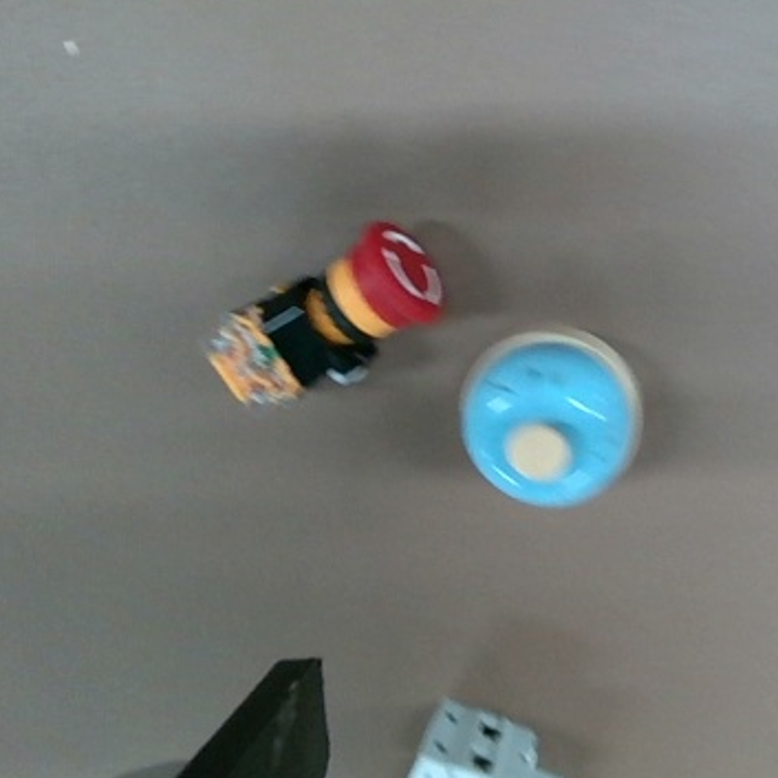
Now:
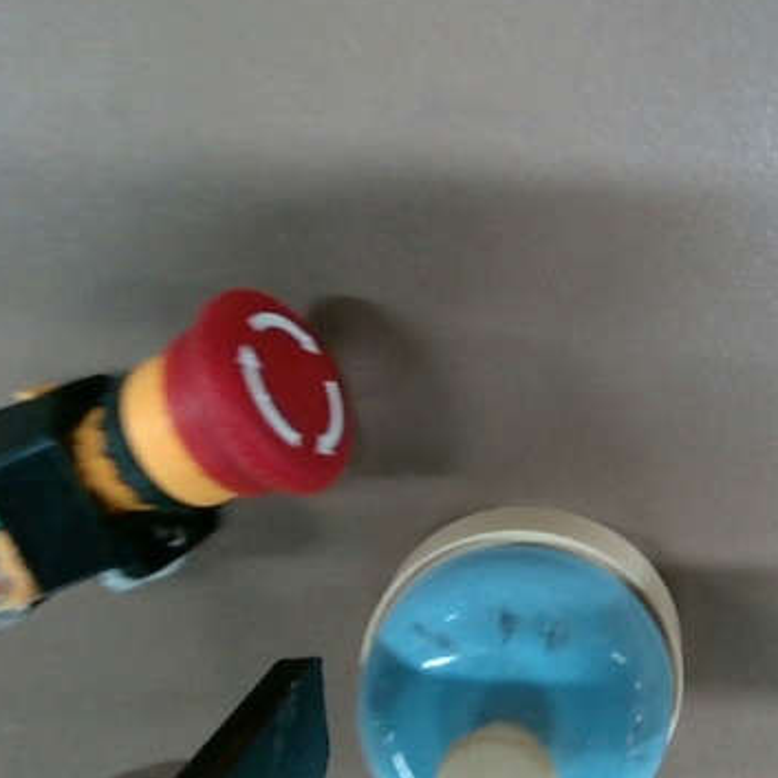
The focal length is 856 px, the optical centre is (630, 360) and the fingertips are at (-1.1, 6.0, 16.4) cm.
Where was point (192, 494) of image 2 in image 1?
[373, 329]
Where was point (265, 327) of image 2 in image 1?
[392, 239]
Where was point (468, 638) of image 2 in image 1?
[519, 386]
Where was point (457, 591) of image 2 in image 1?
[511, 361]
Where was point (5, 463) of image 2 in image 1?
[278, 323]
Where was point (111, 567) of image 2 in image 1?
[335, 371]
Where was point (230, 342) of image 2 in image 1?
[377, 247]
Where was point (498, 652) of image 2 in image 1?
[537, 394]
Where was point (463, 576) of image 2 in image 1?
[515, 358]
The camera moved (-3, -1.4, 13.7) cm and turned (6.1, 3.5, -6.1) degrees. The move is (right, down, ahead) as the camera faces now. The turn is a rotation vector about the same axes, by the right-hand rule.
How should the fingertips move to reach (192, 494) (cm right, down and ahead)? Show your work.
In image 1: (373, 329)
Lens distortion: small
Without the rotation = (373, 329) rotated by (-6.1, -3.5, 6.1) degrees = (315, 390)
Disparity in x = 315 - 192 = 123 px
Pixels from centre = 315 - 630 = -315 px
Depth = (focal length × move right - pixels from centre × move ahead) / disparity = (856 × (-3) - (-315) × 13.7) / 123 = (-2568 - (-4315.5)) / 123 = 1747.5 / 123 = 14.2 cm
Right of the camera = (x - centre x) × depth / focal length = (192 - 630) × 14.2 / 856 = -7.3 cm
Down from the camera = (y - centre y) × depth / focal length = (494 - 360) × 14.2 / 856 = 2.2 cm
Offset = (right, down, depth) - fingertips = (-7.3, 2.2, 14.2) - (-1.1, 6.0, 16.4) = (-6.2, -3.8, -2.2) cm
Is that point where the fingertips would close? no
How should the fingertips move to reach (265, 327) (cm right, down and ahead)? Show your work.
In image 1: (392, 239)
Lens distortion: small
Without the rotation = (392, 239) rotated by (-6.1, -3.5, 6.1) degrees = (347, 302)
Disparity in x = 347 - 265 = 82 px
Pixels from centre = 347 - 630 = -283 px
Depth = (focal length × move right - pixels from centre × move ahead) / disparity = (856 × (-3) - (-283) × 13.7) / 82 = (-2568 - (-3877.1)) / 82 = 1309.1 / 82 = 16.0 cm
Right of the camera = (x - centre x) × depth / focal length = (265 - 630) × 16.0 / 856 = -6.8 cm
Down from the camera = (y - centre y) × depth / focal length = (327 - 360) × 16.0 / 856 = -0.6 cm
Offset = (right, down, depth) - fingertips = (-6.8, -0.6, 16.0) - (-1.1, 6.0, 16.4) = (-5.7, -6.6, -0.4) cm
Is that point where the fingertips would close? no
